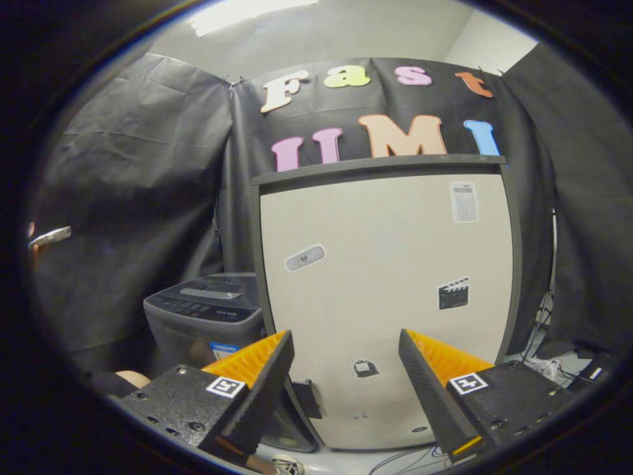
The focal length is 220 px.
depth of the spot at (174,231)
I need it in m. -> 0.678 meters
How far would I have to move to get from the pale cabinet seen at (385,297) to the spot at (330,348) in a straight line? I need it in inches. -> 4.5 inches
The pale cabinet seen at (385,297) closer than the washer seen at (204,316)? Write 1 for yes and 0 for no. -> 1
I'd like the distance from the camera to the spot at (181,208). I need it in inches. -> 28.0 inches
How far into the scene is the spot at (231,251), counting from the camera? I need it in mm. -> 856 millimeters
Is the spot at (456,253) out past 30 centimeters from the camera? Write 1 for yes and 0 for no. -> 0
